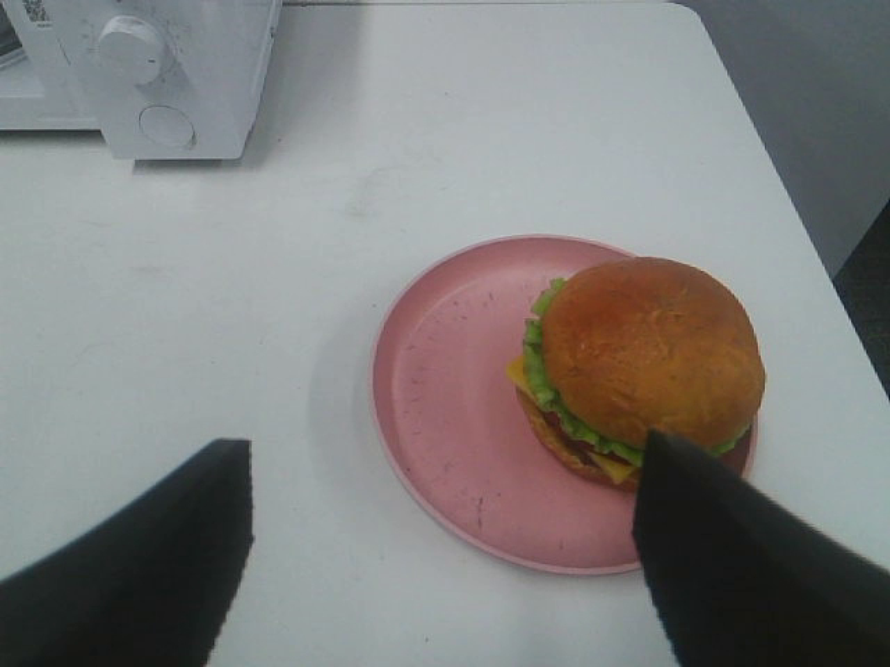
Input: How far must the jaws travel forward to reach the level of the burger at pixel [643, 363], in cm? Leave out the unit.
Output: 17.6
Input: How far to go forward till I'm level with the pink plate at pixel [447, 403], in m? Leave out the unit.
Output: 0.248
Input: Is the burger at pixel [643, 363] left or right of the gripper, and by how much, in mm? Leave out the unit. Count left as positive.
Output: -92
